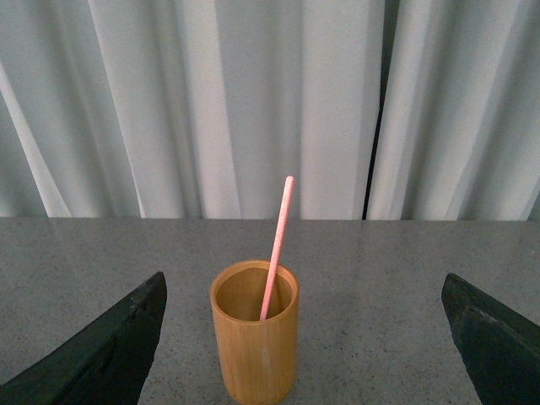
the holder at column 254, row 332 left/right of gripper: Left
finger-to-chopstick gap: 22.4 centimeters
the holder height off gripper centerline, wrist view: 15.9 centimeters down
